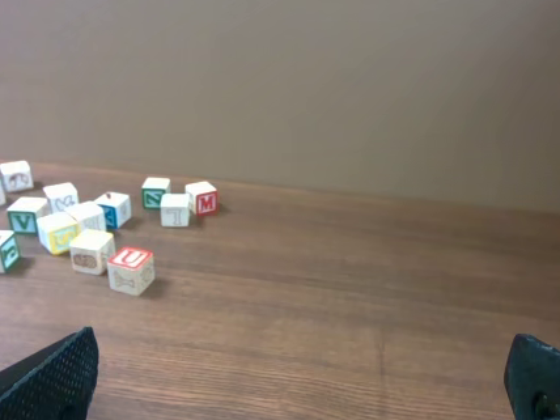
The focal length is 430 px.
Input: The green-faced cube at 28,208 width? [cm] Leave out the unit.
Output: 3.4
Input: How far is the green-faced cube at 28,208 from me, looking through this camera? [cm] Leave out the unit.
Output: 45.4
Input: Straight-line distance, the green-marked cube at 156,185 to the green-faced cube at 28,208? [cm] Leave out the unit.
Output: 14.0
